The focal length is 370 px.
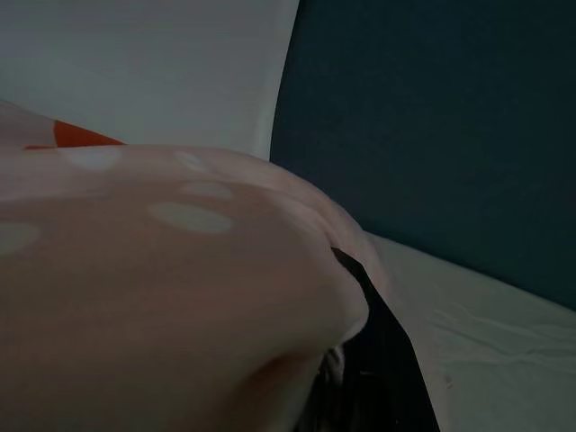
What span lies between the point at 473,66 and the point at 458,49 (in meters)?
0.023

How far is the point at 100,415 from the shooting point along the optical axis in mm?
81

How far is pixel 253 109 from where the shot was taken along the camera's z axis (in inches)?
13.74

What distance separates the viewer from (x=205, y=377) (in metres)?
0.088

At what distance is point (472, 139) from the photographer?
0.376 metres

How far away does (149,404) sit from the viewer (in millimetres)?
84

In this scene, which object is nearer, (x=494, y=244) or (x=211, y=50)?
(x=211, y=50)

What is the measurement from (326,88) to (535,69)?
186 mm

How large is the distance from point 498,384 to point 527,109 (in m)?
0.294

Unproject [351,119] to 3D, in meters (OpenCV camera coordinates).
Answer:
(0.065, -0.093, 0.374)

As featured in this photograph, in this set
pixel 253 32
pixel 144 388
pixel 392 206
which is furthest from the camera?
pixel 392 206

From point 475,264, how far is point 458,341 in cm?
12.8

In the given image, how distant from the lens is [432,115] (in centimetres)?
36.3

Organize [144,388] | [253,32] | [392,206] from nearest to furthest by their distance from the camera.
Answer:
[144,388] → [253,32] → [392,206]

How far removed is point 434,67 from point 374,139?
0.088m

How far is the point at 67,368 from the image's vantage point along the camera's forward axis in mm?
86

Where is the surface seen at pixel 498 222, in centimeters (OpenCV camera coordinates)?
(26.0, 1.5, 45.0)

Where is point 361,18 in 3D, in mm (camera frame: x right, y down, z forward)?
(63, -164, 311)

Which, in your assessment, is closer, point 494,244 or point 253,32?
point 253,32

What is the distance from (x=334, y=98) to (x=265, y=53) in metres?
0.080

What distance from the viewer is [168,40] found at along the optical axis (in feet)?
1.031

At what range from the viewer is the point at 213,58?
1.072 feet

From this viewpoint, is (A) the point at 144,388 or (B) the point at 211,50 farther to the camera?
(B) the point at 211,50
